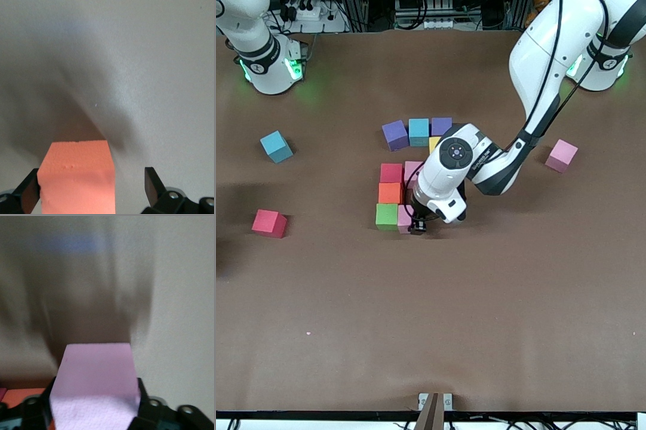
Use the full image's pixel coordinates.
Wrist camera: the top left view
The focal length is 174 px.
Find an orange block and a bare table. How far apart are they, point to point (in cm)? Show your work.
Orange block: at (78, 176), depth ≈ 12.5 cm
Bare table: at (162, 66), depth ≈ 17.8 cm
Difference in the image plane ≈ 12.1 cm
Depth difference = 17.8 − 12.5 = 5.3 cm
Straight-line distance = √(difference in the image plane² + depth difference²) = √(12.1² + 5.3²) = 13.2 cm
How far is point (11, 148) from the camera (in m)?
0.179
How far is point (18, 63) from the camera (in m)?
0.165
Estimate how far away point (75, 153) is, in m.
0.155
